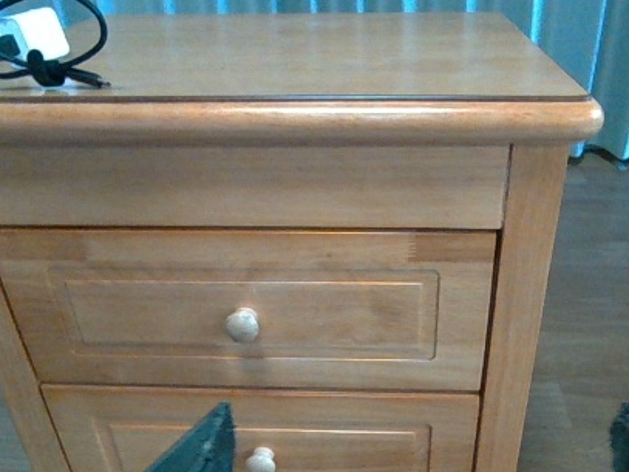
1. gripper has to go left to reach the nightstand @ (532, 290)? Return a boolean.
false
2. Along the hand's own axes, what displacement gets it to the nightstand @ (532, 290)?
The gripper should go 0.114 metres right, 0.161 metres down and 0.309 metres forward.
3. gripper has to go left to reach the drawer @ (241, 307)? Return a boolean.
true
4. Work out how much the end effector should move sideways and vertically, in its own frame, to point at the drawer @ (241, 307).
The in-plane displacement from the gripper axis to the drawer @ (241, 307) amounts to 0.101 metres left and 0.183 metres down.
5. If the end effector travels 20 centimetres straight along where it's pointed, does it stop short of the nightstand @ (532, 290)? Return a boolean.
true
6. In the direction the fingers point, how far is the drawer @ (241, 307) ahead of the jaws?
The drawer @ (241, 307): 0.319 metres.
